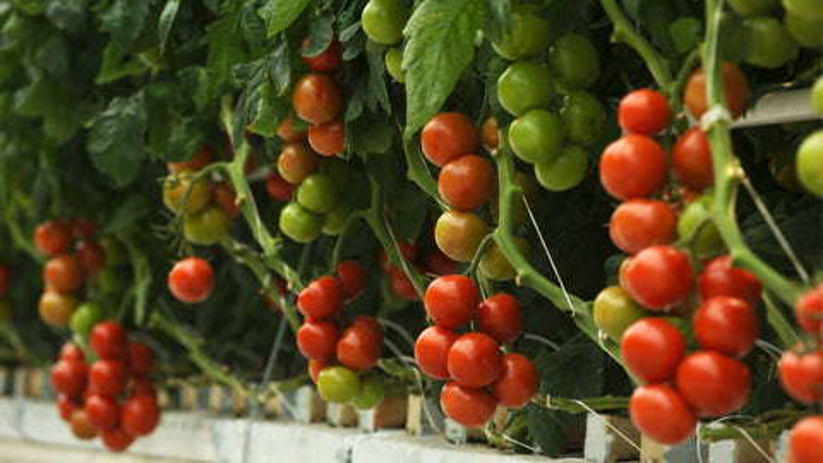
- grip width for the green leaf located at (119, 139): 0.08 m
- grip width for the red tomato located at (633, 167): 0.07 m
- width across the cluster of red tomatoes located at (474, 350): 0.12 m
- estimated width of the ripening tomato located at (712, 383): 0.07 m
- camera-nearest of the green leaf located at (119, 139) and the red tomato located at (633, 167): the red tomato
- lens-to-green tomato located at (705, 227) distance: 1.39 m
